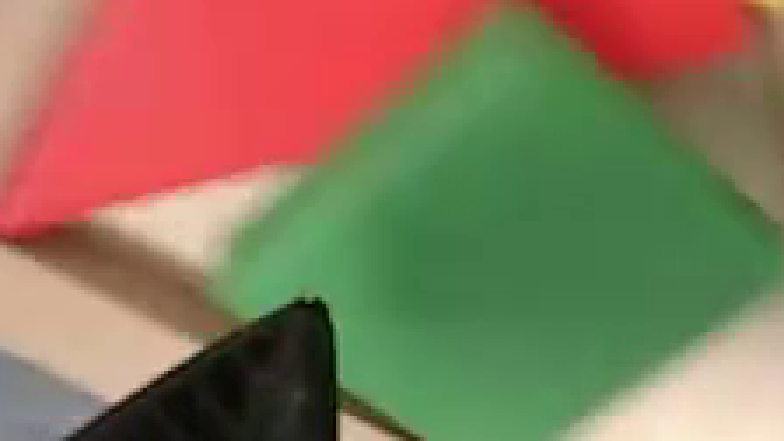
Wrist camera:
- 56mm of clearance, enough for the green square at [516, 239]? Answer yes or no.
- yes
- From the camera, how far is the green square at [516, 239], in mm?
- About 142mm from the camera.
